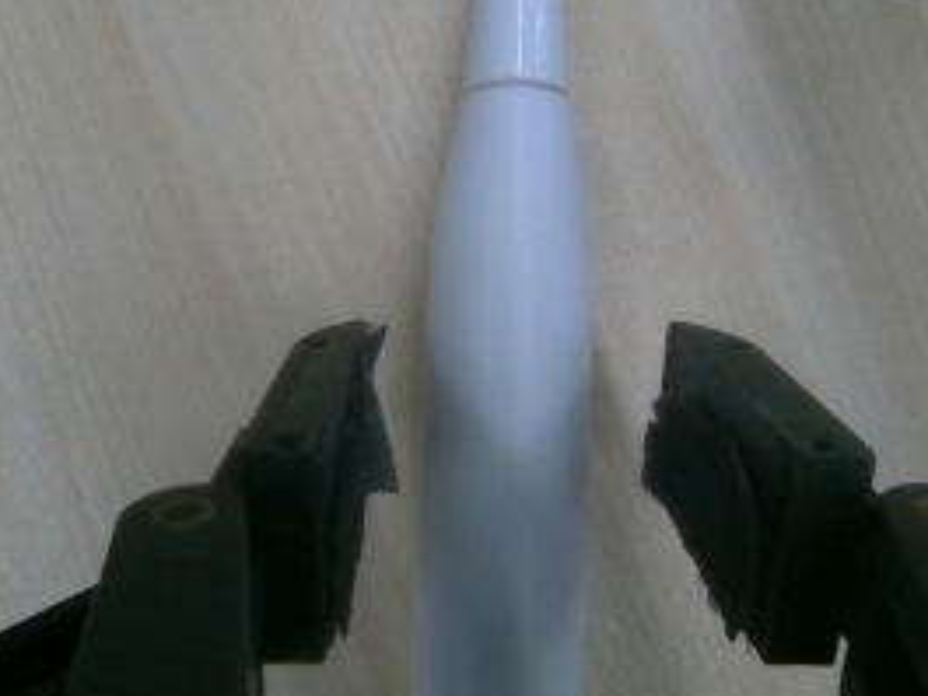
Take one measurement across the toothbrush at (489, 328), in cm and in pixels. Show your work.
Actual span ≈ 2.0 cm
Opposite edges: (430, 327), (591, 331)
Span in the image = √((591 - 430)² + (331 - 327)²) = 161 px
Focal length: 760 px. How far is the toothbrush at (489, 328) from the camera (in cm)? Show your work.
Depth = focal length × actual span / span in the image = 760 × 2.0 / 161 = 9.4 cm
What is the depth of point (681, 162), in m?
0.126
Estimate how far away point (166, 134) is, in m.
0.122
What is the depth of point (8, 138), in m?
0.121
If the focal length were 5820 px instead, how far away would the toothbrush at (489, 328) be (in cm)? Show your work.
Depth = focal length × actual span / span in the image = 5820 × 2.0 / 161 = 72.3 cm
